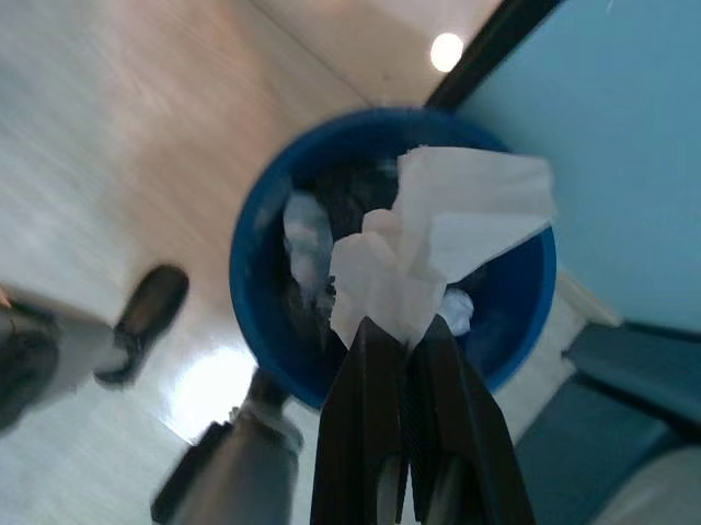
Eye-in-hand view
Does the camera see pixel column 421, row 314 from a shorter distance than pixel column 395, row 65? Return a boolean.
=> True
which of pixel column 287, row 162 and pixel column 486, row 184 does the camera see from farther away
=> pixel column 287, row 162
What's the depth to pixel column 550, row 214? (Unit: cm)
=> 8.6
